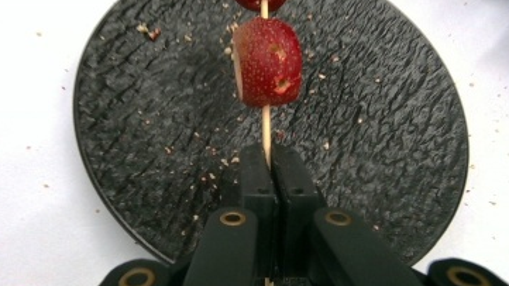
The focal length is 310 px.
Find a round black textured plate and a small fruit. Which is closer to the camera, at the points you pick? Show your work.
Round black textured plate: pixel (374, 127), depth: about 17.5 cm
Small fruit: pixel (268, 57), depth: about 9.4 cm
Comparison: 9.4 < 17.5
Closer: small fruit
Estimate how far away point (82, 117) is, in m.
0.14
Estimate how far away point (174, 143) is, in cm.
15.3
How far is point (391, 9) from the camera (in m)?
0.20
